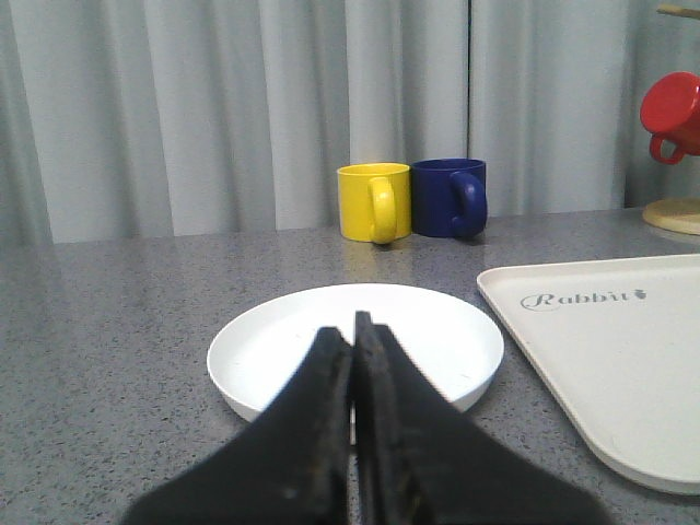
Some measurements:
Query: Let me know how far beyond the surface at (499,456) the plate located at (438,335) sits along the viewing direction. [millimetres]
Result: 310 mm
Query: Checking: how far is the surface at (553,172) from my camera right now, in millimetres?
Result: 706 mm
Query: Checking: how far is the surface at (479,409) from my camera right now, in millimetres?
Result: 296 mm
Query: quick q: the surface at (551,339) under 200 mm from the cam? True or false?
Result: False
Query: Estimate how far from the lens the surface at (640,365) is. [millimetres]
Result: 326 mm
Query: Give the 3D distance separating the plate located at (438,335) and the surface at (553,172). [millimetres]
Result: 416 mm
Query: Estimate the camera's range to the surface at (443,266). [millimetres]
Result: 532 mm
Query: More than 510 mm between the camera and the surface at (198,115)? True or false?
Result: True
